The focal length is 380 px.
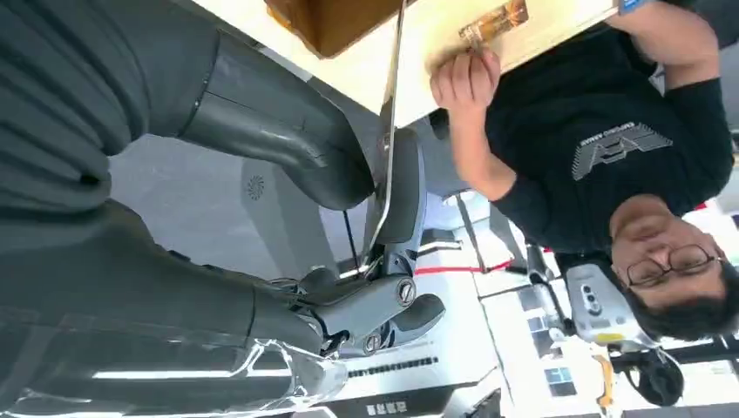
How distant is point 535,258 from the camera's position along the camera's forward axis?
6.369ft

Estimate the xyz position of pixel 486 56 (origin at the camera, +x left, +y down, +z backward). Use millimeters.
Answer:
(-161, -215, -518)

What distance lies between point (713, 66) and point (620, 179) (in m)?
0.253

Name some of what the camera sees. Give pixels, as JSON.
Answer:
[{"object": "thin pale card", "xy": [388, 148]}]

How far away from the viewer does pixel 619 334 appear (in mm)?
1673

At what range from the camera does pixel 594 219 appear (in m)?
0.740

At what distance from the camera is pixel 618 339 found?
1686 mm

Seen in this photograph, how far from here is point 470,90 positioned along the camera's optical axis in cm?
53.2

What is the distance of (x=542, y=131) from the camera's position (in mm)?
815

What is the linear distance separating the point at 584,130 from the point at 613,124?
5.3 cm

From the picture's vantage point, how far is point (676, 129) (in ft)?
2.348

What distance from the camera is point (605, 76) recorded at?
79.4 cm

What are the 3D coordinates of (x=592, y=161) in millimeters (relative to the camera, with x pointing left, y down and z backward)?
(-446, -101, -752)
